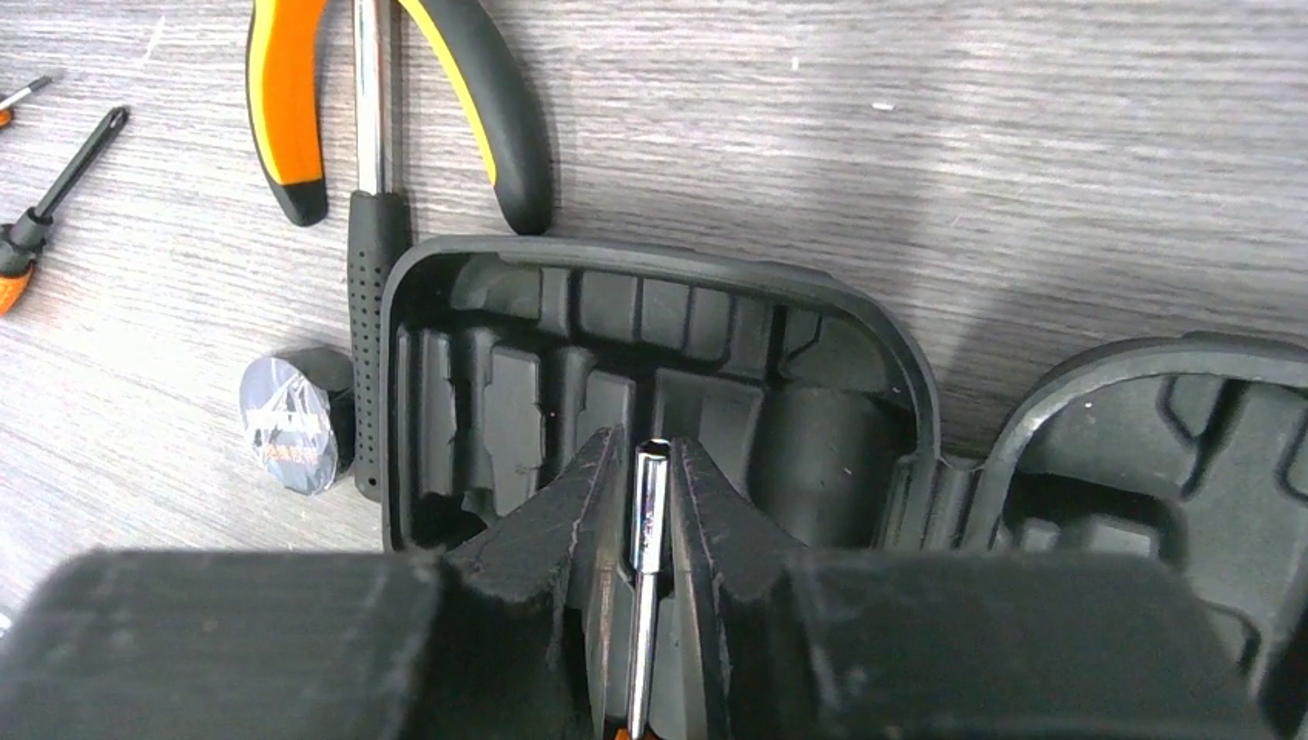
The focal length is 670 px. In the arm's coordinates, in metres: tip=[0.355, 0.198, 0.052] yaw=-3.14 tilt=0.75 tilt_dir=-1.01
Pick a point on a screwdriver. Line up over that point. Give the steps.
Screwdriver: at (25, 232)
Spot straight below the gripper: (657, 438)
Error right in the image ≈ -0.314 m
Error up in the image ≈ 0.037 m
Image right, in the arm's axes = (cos(yaw), sin(yaw)) = (cos(-3.14), sin(-3.14)) = (-1.000, -0.002)
Image up, in the arm's axes = (-sin(yaw), cos(yaw)) = (0.002, -1.000)
Move = error right × image right + error up × image up = -0.314 × (-1.000, -0.002) + 0.037 × (0.002, -1.000) = (0.314, -0.036) m
Goal = tip + move = (0.355, 0.198) + (0.314, -0.036) = (0.669, 0.162) m
Length of the move = √(0.314² + (-0.036)²) = 0.316 m
Lined up before moving (within 0.02 m)? 0.316 ≥ 0.02, so no
